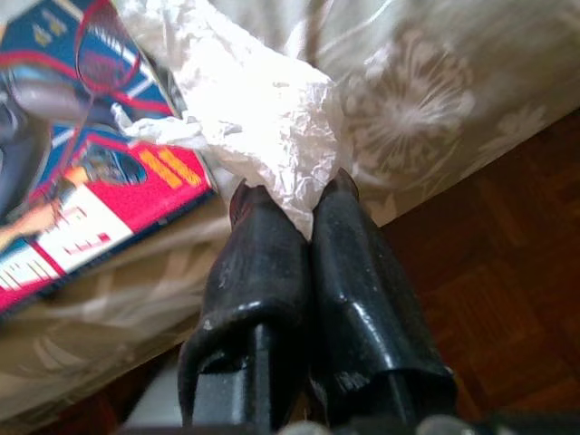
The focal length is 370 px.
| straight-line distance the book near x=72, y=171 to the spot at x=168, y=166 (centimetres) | 5 |
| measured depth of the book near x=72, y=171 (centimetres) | 20 |
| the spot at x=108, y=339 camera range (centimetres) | 24 |
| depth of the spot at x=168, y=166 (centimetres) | 20 |
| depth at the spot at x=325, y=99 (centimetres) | 8 |
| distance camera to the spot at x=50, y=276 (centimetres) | 20 |
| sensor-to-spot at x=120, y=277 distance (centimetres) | 22 |
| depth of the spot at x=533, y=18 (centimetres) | 21 |
